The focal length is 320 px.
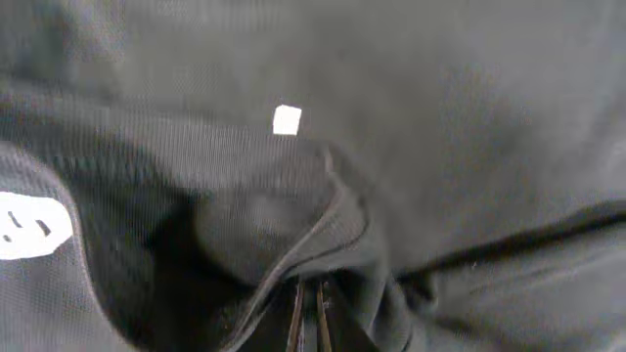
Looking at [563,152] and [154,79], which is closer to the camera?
[154,79]

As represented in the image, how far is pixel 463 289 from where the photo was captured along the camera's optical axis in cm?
14.2

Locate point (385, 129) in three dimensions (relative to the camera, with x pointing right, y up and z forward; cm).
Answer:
(2.8, 1.8, 12.4)

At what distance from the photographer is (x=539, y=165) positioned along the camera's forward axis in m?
0.142

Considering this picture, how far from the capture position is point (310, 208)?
4.38 inches

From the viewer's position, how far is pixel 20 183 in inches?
3.63

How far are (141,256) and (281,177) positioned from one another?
5.5 centimetres

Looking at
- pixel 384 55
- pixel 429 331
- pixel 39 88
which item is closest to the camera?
pixel 39 88

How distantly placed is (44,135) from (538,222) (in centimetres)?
19.7

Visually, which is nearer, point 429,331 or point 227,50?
point 227,50

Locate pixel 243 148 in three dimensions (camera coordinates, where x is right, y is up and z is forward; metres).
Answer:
(-0.024, 0.010, 0.106)

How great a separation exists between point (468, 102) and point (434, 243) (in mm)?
61

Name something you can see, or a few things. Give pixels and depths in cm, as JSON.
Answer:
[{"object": "white tag", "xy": [286, 120], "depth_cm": 11.4}]

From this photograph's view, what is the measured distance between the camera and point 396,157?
12.7 centimetres

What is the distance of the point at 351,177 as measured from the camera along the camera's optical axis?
0.120m

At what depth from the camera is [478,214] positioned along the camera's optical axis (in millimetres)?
140

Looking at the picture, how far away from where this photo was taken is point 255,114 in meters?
0.111

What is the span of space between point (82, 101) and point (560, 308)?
8.74 inches
